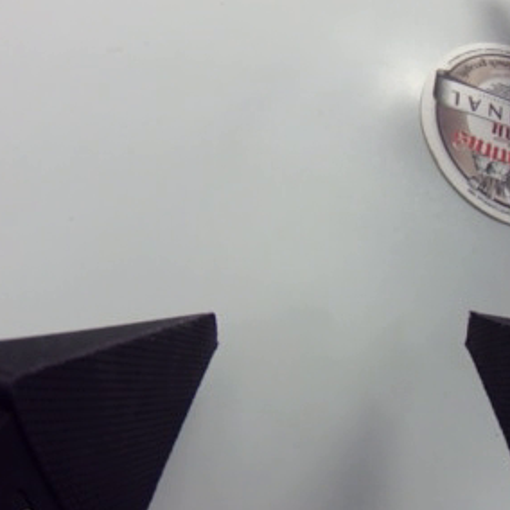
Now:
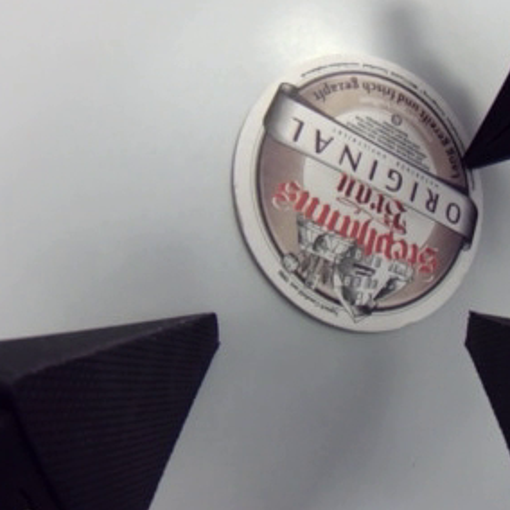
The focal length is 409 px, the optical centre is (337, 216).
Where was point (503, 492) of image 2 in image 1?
out of view
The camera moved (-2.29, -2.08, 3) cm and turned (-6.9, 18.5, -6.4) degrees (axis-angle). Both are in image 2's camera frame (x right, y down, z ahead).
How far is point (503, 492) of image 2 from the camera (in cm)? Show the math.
Same point in image 1: out of view, so can't triangulate
Depth ≈ 15.8 cm
